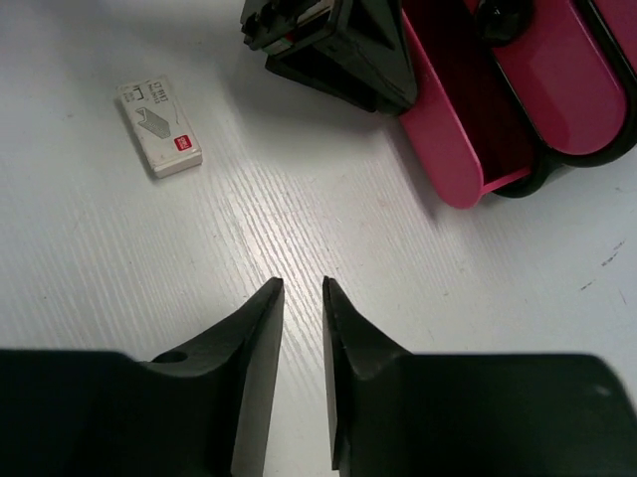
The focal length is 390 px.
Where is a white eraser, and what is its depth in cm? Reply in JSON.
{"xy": [151, 104], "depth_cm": 22.8}
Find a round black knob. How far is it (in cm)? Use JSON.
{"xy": [503, 20], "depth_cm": 20.5}
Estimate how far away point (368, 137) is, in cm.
28.1
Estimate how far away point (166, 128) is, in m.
0.227
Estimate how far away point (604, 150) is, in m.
0.209
